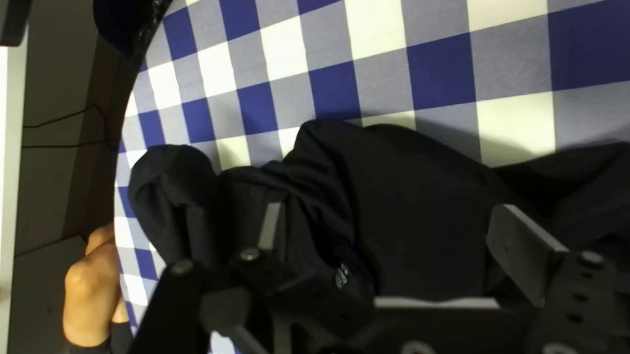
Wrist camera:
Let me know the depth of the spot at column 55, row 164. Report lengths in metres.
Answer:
1.551 metres
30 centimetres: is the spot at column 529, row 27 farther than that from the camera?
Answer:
no
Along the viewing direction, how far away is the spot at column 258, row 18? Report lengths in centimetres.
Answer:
31.1 centimetres
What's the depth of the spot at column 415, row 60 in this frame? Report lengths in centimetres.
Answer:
25.2 centimetres
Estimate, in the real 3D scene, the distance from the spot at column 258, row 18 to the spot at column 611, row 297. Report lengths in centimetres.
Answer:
29.8 centimetres
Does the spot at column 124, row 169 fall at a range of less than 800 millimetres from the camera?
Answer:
yes
